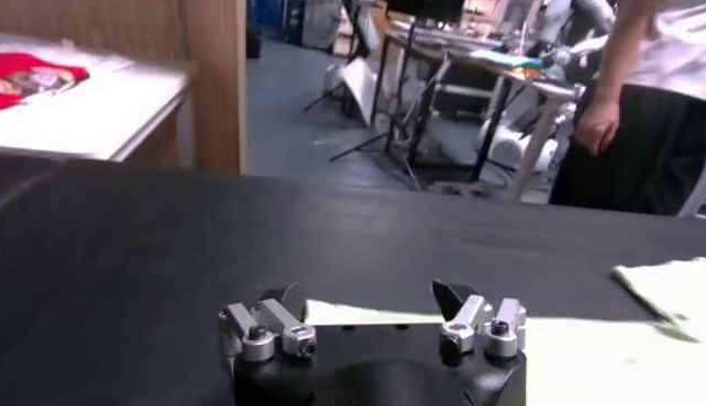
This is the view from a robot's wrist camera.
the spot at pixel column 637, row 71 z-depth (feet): 3.0
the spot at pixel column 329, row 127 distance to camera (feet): 9.8
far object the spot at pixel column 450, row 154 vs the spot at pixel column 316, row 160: spot at pixel column 450, row 154
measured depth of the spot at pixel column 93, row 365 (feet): 0.8
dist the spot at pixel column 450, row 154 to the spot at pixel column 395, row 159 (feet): 1.8
